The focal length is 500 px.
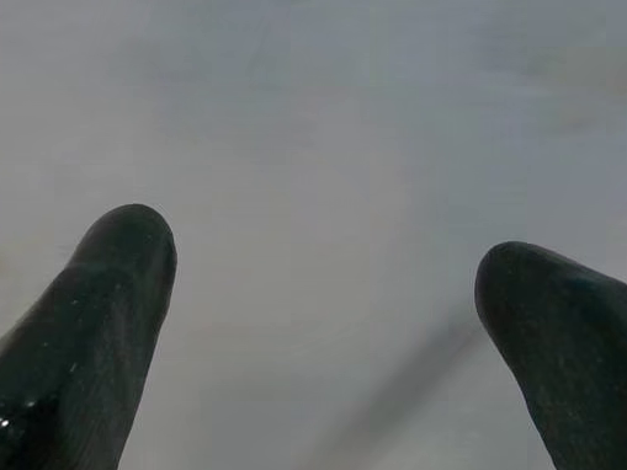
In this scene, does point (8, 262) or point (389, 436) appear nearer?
point (8, 262)

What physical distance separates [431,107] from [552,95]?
0.057 m

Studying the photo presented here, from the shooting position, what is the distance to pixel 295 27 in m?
0.218

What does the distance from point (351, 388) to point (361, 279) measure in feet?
0.361

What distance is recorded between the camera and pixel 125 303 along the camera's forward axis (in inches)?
2.81

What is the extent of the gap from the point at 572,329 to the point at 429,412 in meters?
0.345

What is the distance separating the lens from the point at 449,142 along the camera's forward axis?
9.98 inches

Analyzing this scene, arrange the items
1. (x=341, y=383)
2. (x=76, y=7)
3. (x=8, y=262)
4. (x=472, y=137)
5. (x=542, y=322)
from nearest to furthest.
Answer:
1. (x=542, y=322)
2. (x=76, y=7)
3. (x=472, y=137)
4. (x=8, y=262)
5. (x=341, y=383)

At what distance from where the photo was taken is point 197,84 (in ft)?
0.763

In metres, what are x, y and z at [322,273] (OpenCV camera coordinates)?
(0.005, 0.024, 0.306)

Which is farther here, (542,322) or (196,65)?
(196,65)

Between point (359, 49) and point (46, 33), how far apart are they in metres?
0.140

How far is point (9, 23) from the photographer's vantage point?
0.214 m

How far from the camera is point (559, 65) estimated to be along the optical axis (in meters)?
0.231

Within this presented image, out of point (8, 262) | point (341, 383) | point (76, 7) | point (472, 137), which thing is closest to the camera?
point (76, 7)

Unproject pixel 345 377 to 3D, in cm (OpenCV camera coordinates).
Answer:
(2.3, 10.4, 36.9)

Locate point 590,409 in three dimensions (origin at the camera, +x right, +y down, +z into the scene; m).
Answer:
(0.038, 0.024, 0.070)

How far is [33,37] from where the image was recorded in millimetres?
218

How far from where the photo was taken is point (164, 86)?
0.233 metres

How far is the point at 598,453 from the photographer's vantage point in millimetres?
69

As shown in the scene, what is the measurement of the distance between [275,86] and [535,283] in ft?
0.576

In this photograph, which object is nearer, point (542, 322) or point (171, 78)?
point (542, 322)

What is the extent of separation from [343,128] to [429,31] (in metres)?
0.059
